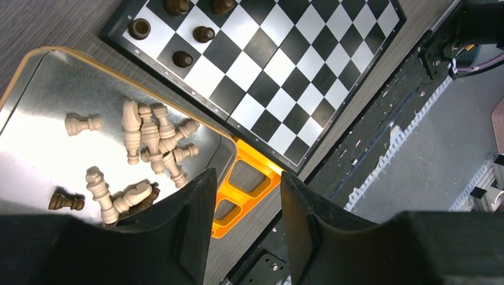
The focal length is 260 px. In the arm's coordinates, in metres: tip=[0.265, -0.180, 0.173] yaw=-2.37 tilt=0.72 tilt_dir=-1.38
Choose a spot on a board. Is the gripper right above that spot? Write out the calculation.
Board: at (273, 76)
Going straight down, the gripper lands at: (190, 125)
Error right in the picture ≈ 0.100 m
Error up in the picture ≈ 0.049 m
Picture right, in the arm's axes = (cos(yaw), sin(yaw)) = (cos(-2.37), sin(-2.37)) = (-0.717, -0.697)
Picture up, in the arm's axes = (-sin(yaw), cos(yaw)) = (0.697, -0.717)
Move = error right × picture right + error up × picture up = 0.100 × (-0.717, -0.697) + 0.049 × (0.697, -0.717) = (-0.038, -0.105) m
New position = tip + move = (0.265, -0.180) + (-0.038, -0.105) = (0.227, -0.285) m
Distance to move = √((-0.038)² + (-0.105)²) = 0.112 m
Lined up (within 0.02 m)? 0.112 ≥ 0.02, so no
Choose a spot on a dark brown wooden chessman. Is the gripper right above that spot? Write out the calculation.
Dark brown wooden chessman: at (60, 202)
Going straight down, the gripper lands at: (190, 125)
Error right in the picture ≈ -0.127 m
Error up in the picture ≈ -0.060 m
Picture right, in the arm's axes = (cos(yaw), sin(yaw)) = (cos(-2.37), sin(-2.37)) = (-0.717, -0.697)
Picture up, in the arm's axes = (-sin(yaw), cos(yaw)) = (0.697, -0.717)
Move = error right × picture right + error up × picture up = -0.127 × (-0.717, -0.697) + (-0.060) × (0.697, -0.717) = (0.049, 0.132) m
New position = tip + move = (0.265, -0.180) + (0.049, 0.132) = (0.314, -0.048) m
Distance to move = √(0.049² + 0.132²) = 0.141 m
Lined up (within 0.02 m)? 0.141 ≥ 0.02, so no
